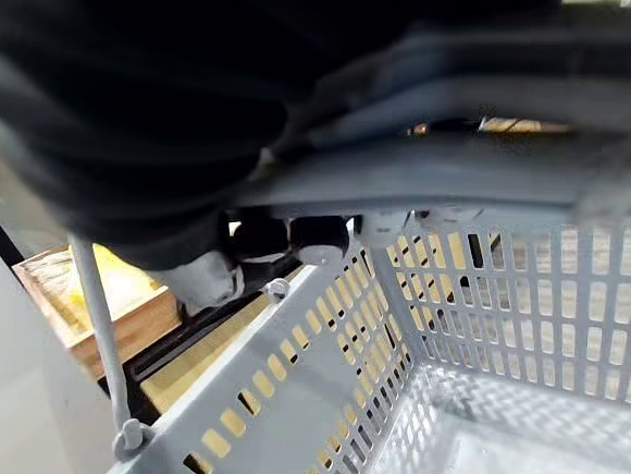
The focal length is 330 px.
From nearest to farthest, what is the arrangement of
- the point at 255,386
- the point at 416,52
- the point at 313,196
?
the point at 416,52, the point at 313,196, the point at 255,386

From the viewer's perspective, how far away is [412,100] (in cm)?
6.4

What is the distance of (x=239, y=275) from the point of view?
0.10 m

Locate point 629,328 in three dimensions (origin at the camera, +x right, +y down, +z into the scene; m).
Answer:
(0.215, 0.063, 0.222)

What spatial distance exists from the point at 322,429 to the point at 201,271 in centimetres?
21.1

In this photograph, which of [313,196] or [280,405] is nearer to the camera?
[313,196]

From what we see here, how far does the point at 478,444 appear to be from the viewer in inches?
10.85

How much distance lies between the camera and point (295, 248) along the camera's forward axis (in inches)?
4.01

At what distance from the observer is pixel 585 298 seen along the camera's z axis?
0.749 ft

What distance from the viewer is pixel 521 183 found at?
64 mm

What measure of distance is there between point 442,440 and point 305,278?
198 millimetres

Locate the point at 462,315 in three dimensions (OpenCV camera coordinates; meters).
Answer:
(0.135, 0.072, 0.300)

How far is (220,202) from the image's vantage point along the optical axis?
78 millimetres

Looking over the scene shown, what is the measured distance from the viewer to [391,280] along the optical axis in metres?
0.31

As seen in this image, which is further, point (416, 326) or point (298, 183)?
point (416, 326)

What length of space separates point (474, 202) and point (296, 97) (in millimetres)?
42

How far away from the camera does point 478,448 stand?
273mm

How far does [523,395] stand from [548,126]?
1.049ft

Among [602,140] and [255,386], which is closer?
[602,140]

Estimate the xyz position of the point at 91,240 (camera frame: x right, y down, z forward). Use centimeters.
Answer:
(-4.9, 0.1, 7.3)

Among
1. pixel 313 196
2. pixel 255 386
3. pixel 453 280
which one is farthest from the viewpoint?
pixel 453 280

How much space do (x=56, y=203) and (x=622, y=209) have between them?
4.41 inches

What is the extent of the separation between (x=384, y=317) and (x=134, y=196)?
0.965 ft
